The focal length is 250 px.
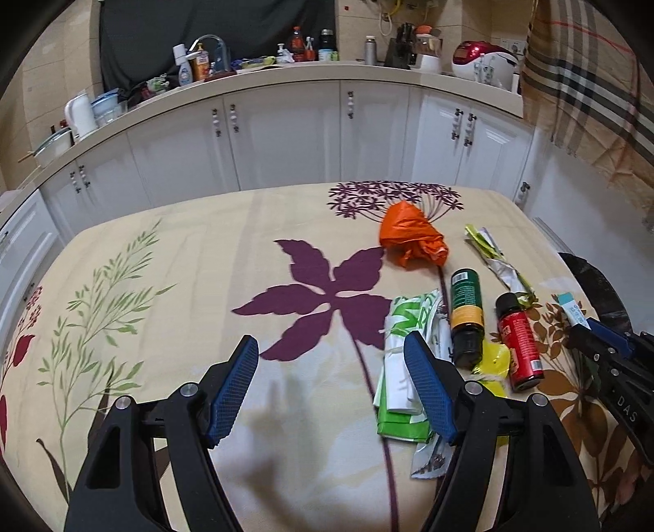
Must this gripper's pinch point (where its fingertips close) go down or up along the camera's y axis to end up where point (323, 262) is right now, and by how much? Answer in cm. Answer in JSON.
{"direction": "up", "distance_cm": 4.5}

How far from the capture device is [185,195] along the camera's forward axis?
0.901m

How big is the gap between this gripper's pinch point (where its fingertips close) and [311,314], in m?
0.041

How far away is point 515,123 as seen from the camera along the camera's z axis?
0.438m

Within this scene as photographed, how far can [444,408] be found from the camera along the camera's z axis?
68 millimetres

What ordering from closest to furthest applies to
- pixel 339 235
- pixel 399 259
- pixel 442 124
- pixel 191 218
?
1. pixel 399 259
2. pixel 339 235
3. pixel 191 218
4. pixel 442 124

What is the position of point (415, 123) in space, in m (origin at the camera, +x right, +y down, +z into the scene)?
(0.364, -0.649, 0.891)

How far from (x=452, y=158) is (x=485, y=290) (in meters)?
0.793

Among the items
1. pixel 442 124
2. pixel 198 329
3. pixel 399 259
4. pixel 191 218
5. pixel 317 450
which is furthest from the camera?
pixel 442 124

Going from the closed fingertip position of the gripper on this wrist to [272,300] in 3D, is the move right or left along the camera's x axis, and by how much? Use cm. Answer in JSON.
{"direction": "left", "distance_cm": 4.1}

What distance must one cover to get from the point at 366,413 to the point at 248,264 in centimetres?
14.7

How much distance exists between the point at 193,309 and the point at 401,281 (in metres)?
0.163

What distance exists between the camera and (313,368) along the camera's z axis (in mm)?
141

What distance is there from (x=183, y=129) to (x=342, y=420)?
1.026 metres

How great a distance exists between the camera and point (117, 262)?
8.48 inches

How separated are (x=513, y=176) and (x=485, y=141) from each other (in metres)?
0.152

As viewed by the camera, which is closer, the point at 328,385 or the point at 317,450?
the point at 317,450

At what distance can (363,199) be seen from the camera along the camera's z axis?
26.9 cm

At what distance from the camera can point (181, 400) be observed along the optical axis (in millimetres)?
64

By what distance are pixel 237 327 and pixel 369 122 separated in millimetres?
986

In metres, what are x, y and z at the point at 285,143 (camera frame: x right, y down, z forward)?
(-0.174, -0.510, 0.871)

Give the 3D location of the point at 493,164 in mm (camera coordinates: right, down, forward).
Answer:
(484, -326, 576)

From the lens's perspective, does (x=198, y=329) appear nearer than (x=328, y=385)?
No

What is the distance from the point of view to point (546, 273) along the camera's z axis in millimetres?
184

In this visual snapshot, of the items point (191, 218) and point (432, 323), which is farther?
point (191, 218)

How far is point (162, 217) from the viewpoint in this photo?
0.893 feet

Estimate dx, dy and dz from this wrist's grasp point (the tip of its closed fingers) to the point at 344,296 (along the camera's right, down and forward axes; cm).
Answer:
(1.0, -1.9, 4.9)
